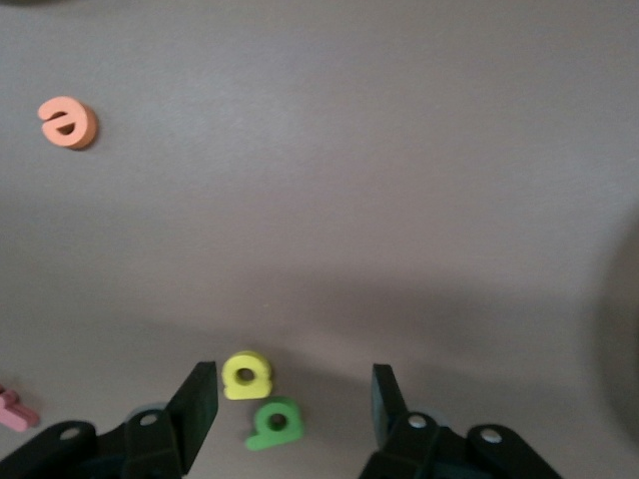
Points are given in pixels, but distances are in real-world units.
A straight line from the spot at pixel (442, 180) to the spot at pixel (49, 220) would be 218 millimetres long.
The camera's distance to the spot at pixel (442, 180) comes out to 205 millimetres.
The spot at pixel (49, 220) sits 217 millimetres from the camera.
The camera sees the spot at pixel (71, 454) at a depth of 98 millimetres.
The spot at pixel (309, 332) is at a depth of 215 millimetres.
The spot at pixel (29, 297) lies at roughly 221 millimetres from the camera.
The camera's distance to the spot at pixel (82, 439) comes out to 104 millimetres.
